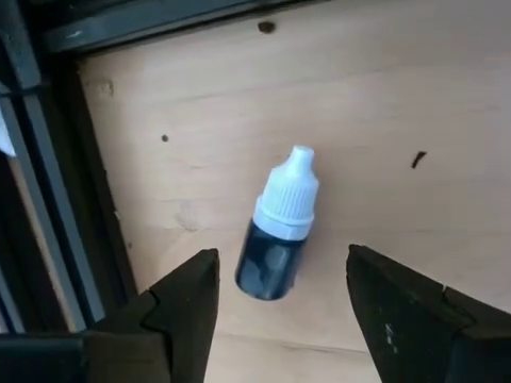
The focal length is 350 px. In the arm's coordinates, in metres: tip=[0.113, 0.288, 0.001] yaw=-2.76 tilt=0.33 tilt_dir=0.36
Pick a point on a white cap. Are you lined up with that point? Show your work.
White cap: pixel (284, 206)
Spot straight below the gripper: (280, 255)
Error right in the picture ≈ 0.002 m
Error up in the picture ≈ 0.019 m
Picture right, in the arm's axes = (cos(yaw), sin(yaw)) = (cos(-2.76), sin(-2.76)) = (-0.928, -0.372)
Picture up, in the arm's axes = (-sin(yaw), cos(yaw)) = (0.372, -0.928)
Move = error right * picture right + error up * picture up = 0.002 * (-0.928, -0.372) + 0.019 * (0.372, -0.928) = (0.005, -0.018) m
Goal = tip + move = (0.113, 0.288) + (0.005, -0.018) = (0.118, 0.270) m
Distance to move = sqrt(0.005^2 + (-0.018)^2) = 0.019 m
Lined up (within 0.02 m)? 0.019 < 0.02, so yes
